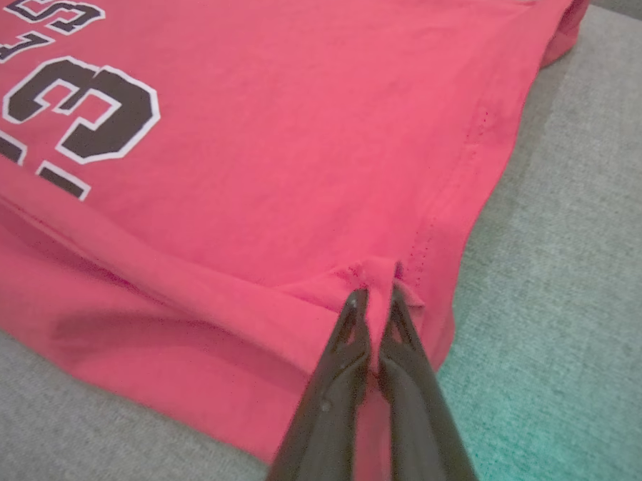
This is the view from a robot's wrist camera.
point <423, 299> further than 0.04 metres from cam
Yep

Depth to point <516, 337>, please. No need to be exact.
0.10 metres

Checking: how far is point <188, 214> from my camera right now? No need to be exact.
0.14 metres

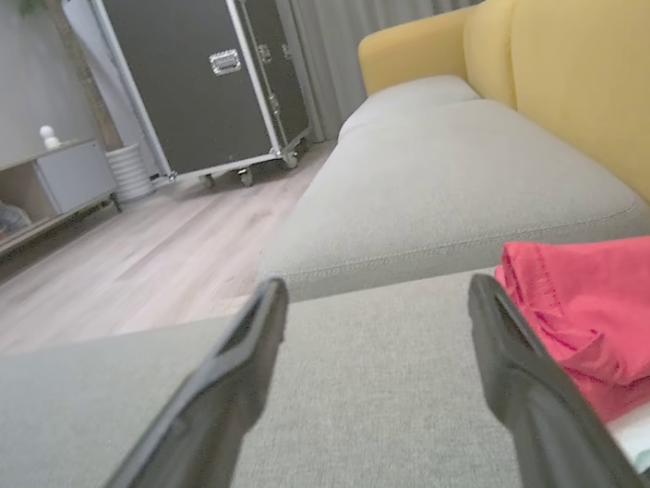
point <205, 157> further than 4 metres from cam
Nope

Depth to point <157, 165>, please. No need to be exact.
3.79 metres

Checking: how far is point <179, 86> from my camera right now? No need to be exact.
2.56 metres

